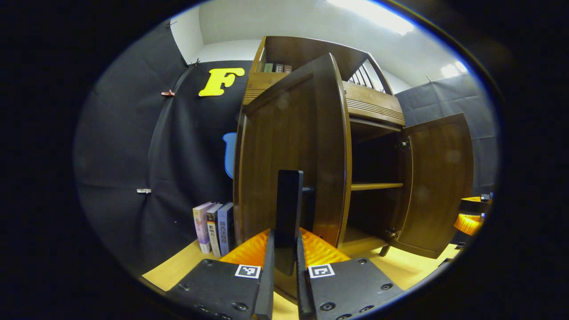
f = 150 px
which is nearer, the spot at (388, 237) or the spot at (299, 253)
The spot at (299, 253).
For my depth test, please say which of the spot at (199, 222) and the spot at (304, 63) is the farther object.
The spot at (304, 63).
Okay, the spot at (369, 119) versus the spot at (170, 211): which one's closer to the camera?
The spot at (369, 119).
